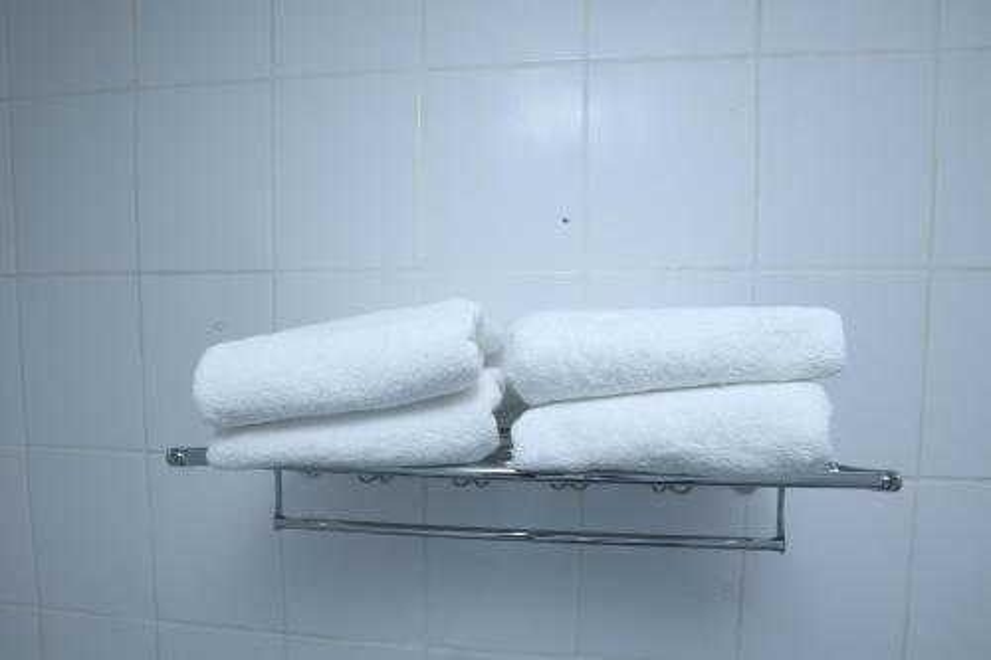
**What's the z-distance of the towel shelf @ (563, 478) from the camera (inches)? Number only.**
17.4

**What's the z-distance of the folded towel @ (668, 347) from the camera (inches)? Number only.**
16.4

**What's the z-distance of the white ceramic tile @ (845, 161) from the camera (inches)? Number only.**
22.9

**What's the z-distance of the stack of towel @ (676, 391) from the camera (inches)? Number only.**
16.9

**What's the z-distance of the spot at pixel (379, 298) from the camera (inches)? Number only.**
25.2

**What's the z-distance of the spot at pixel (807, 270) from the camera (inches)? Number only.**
23.2

